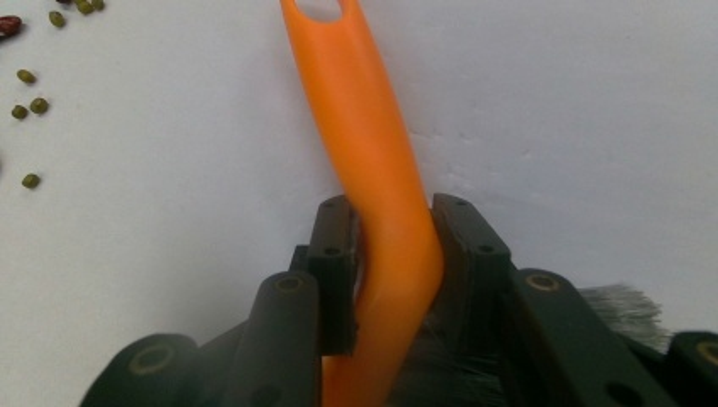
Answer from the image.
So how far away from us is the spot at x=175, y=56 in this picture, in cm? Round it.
~13cm.
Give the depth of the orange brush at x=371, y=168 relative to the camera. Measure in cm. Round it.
~8cm.
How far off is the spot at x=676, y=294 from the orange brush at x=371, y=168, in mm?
~95mm.
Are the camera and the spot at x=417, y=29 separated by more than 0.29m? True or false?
False.
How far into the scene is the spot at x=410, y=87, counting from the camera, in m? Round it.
~0.13m.
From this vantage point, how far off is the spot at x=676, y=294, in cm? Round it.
~10cm.
